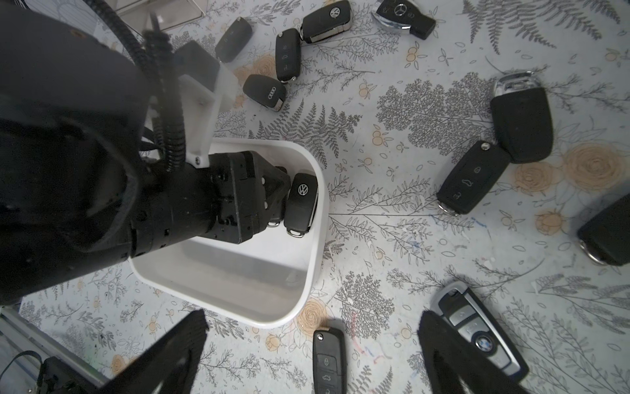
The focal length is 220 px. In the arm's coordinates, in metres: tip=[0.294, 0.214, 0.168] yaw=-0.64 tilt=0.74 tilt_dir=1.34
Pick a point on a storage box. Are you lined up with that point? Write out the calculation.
Storage box: at (315, 246)
Spot straight below the gripper: (362, 277)
Gap right in the image ~ -0.030 m
Gap up in the image ~ 0.030 m
Image right, in the arm's axes = (cos(yaw), sin(yaw)) = (cos(-0.64), sin(-0.64)) = (0.802, -0.597)
Image up, in the arm's axes = (-sin(yaw), cos(yaw)) = (0.597, 0.802)
Move = gap right * image right + gap up * image up = -0.030 * (0.802, -0.597) + 0.030 * (0.597, 0.802) = (-0.006, 0.042) m
Goal = tip + move = (0.294, 0.214) + (-0.006, 0.042) = (0.288, 0.256) m
Length of the move = sqrt((-0.006)**2 + 0.042**2) = 0.042 m
Lined up (within 0.02 m)? 0.042 >= 0.02, so no
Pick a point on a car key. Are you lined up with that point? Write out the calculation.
Car key: at (301, 201)
Spot straight below the gripper: (362, 277)
Gap right in the image ~ -0.062 m
Gap up in the image ~ 0.076 m
Image right, in the arm's axes = (cos(yaw), sin(yaw)) = (cos(-0.64), sin(-0.64)) = (0.802, -0.597)
Image up, in the arm's axes = (-sin(yaw), cos(yaw)) = (0.597, 0.802)
Move = gap right * image right + gap up * image up = -0.062 * (0.802, -0.597) + 0.076 * (0.597, 0.802) = (-0.004, 0.098) m
Goal = tip + move = (0.294, 0.214) + (-0.004, 0.098) = (0.290, 0.312) m
Length of the move = sqrt((-0.004)**2 + 0.098**2) = 0.098 m
Lined up (within 0.02 m)? 0.098 >= 0.02, so no
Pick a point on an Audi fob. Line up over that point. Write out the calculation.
Audi fob: at (266, 91)
Spot straight below the gripper: (362, 277)
Gap right in the image ~ -0.112 m
Gap up in the image ~ 0.214 m
Image right, in the arm's axes = (cos(yaw), sin(yaw)) = (cos(-0.64), sin(-0.64)) = (0.802, -0.597)
Image up, in the arm's axes = (-sin(yaw), cos(yaw)) = (0.597, 0.802)
Move = gap right * image right + gap up * image up = -0.112 * (0.802, -0.597) + 0.214 * (0.597, 0.802) = (0.038, 0.238) m
Goal = tip + move = (0.294, 0.214) + (0.038, 0.238) = (0.332, 0.452) m
Length of the move = sqrt(0.038**2 + 0.238**2) = 0.241 m
Already lined up (within 0.02 m)? 0.241 >= 0.02, so no
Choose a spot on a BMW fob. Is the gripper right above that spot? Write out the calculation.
BMW fob: at (477, 337)
Spot straight below the gripper: (362, 277)
Gap right in the image ~ 0.096 m
Gap up in the image ~ -0.038 m
Image right, in the arm's axes = (cos(yaw), sin(yaw)) = (cos(-0.64), sin(-0.64)) = (0.802, -0.597)
Image up, in the arm's axes = (-sin(yaw), cos(yaw)) = (0.597, 0.802)
Move = gap right * image right + gap up * image up = 0.096 * (0.802, -0.597) + (-0.038) * (0.597, 0.802) = (0.054, -0.088) m
Goal = tip + move = (0.294, 0.214) + (0.054, -0.088) = (0.348, 0.126) m
Length of the move = sqrt(0.054**2 + (-0.088)**2) = 0.103 m
Lined up (within 0.02 m)? 0.103 >= 0.02, so no
